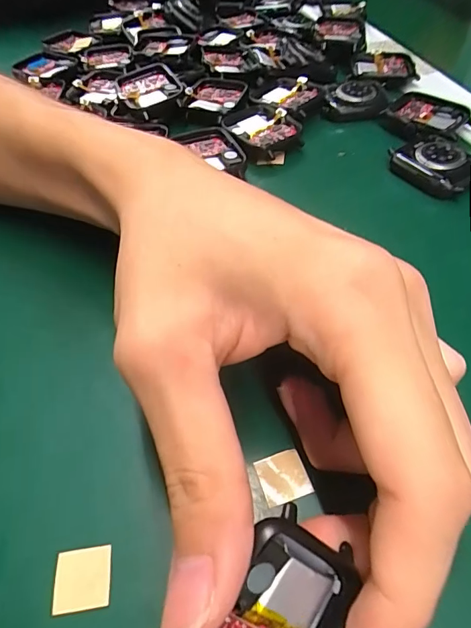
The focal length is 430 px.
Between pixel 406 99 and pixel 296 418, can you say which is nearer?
pixel 296 418

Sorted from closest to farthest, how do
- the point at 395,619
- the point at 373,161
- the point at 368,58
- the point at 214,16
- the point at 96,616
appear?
1. the point at 395,619
2. the point at 96,616
3. the point at 373,161
4. the point at 368,58
5. the point at 214,16

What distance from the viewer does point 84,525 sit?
0.432 ft

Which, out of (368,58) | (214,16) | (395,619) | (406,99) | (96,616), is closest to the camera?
(395,619)

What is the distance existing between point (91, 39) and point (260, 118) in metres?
0.190

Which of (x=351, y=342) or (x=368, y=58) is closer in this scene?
(x=351, y=342)

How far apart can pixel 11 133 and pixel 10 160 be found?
0.037 feet

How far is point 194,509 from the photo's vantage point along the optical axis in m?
0.096

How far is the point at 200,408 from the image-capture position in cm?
10.6

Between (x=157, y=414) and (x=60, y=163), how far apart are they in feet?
0.368

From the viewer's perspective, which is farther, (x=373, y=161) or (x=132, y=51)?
(x=132, y=51)

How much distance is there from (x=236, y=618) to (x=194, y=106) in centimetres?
27.3

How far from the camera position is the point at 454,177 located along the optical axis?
0.224 metres

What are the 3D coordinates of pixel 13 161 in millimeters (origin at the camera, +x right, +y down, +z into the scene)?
(-94, -64, 182)

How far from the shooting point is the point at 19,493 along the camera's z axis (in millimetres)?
138

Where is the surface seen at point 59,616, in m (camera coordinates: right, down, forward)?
(-0.048, 0.083, 0.118)

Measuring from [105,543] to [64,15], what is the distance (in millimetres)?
459

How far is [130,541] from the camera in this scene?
0.128m

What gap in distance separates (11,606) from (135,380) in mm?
76

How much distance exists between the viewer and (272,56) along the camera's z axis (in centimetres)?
31.5

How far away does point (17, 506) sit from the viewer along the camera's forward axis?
136 millimetres

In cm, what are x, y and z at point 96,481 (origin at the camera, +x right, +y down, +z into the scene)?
(-4.5, 5.4, 13.9)

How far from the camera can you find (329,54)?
31.4 cm
